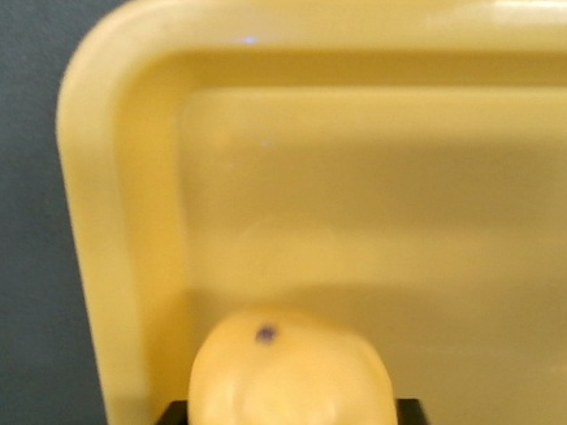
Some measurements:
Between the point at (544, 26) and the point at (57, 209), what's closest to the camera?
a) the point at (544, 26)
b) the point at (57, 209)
a
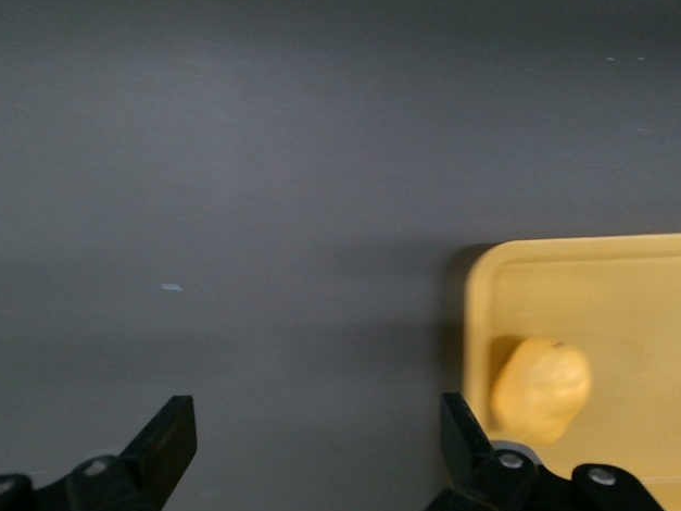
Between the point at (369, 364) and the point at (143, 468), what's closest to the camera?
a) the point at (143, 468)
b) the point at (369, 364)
a
